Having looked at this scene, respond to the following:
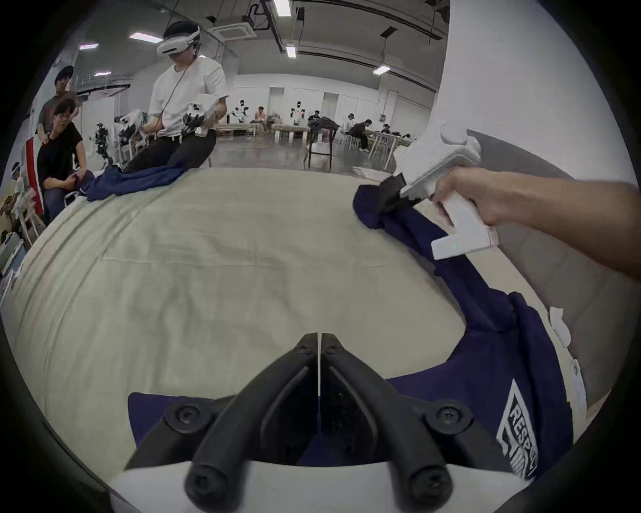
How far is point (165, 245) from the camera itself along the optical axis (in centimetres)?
24.7

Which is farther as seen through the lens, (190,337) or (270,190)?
(270,190)

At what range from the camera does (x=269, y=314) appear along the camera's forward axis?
7.80 inches

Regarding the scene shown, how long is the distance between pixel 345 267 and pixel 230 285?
0.162m

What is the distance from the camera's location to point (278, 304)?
0.692ft

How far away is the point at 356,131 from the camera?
550.4 centimetres

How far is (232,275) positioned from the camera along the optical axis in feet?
0.757

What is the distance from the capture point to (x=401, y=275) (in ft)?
0.940

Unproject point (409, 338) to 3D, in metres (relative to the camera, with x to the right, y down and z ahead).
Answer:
(0.106, 0.097, 0.199)

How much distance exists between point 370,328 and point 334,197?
37.6cm

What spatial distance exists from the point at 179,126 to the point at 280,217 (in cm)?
94.6

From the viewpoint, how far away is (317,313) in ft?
0.691

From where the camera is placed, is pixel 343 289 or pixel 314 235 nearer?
pixel 343 289

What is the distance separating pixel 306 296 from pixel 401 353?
0.131m

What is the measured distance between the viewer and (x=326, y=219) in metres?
0.385

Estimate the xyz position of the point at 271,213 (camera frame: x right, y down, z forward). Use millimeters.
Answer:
(-99, -87, 368)

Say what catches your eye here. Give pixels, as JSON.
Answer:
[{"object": "person", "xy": [183, 90]}]

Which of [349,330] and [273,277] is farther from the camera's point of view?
[273,277]
